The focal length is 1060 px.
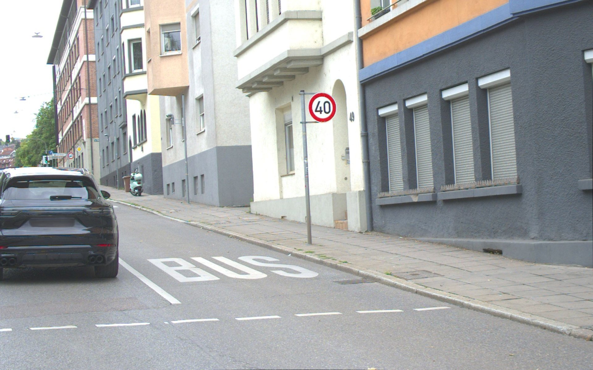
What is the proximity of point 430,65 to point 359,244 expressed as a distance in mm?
3581

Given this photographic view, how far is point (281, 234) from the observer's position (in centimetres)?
2393

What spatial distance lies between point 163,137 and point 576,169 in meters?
40.1

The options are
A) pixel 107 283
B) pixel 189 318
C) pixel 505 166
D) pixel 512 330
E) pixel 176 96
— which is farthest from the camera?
pixel 176 96

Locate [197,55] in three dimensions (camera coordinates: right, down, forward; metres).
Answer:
(-3.81, -4.91, 41.47)

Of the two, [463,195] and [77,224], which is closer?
[77,224]

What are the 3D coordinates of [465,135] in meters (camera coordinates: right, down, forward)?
(2.99, -0.80, 18.46)

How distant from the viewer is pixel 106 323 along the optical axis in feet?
36.7

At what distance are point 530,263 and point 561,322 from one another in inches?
197

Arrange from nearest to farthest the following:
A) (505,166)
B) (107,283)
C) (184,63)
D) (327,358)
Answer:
(327,358) < (107,283) < (505,166) < (184,63)

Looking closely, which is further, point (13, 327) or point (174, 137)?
point (174, 137)

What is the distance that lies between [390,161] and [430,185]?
176 centimetres

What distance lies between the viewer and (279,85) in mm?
28194

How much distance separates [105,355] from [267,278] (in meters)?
6.82

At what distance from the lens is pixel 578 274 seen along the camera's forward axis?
1412 centimetres

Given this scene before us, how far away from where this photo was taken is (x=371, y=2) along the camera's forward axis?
73.3 feet

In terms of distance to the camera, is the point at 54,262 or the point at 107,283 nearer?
the point at 54,262

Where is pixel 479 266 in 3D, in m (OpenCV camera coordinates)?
(2.72, 1.24, 15.54)

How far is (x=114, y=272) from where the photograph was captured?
15053mm

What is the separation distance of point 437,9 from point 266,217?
1247 centimetres

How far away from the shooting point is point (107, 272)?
15.6m

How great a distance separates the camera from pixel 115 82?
76.4 meters

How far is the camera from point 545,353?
936 cm
